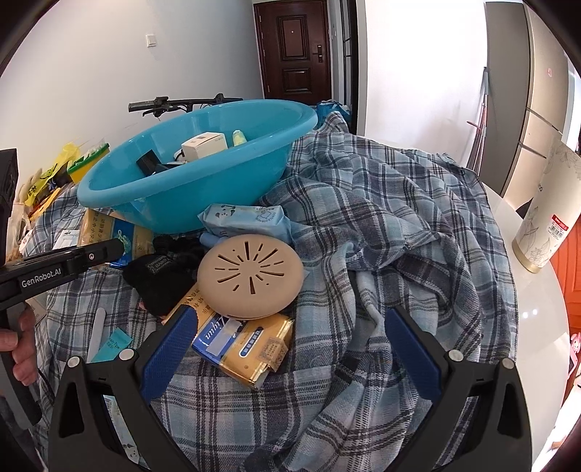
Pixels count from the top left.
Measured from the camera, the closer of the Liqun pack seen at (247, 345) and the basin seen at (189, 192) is the Liqun pack.
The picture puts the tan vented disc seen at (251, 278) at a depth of 6.3 in.
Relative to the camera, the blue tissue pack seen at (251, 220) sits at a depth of 7.4 in.
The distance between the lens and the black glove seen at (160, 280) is 6.2 in.
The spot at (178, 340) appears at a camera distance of 3.2 in.
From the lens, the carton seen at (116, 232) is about 6.9 in away.
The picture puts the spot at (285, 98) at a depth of 135.5 in.
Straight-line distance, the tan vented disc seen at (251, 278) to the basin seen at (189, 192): 3.6 in.
